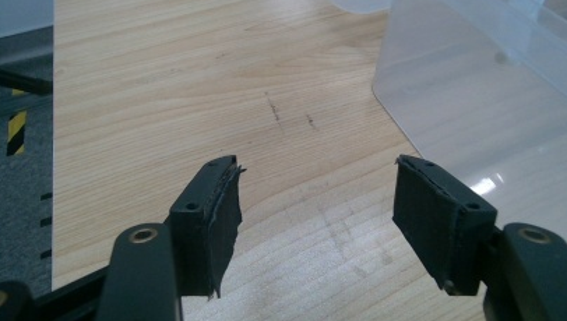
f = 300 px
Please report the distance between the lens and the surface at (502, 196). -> 6.3in
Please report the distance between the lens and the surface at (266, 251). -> 6.5in
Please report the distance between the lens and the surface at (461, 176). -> 6.8in
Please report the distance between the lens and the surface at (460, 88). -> 5.9in
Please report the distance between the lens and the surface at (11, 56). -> 45.5in
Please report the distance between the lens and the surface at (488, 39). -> 4.9in
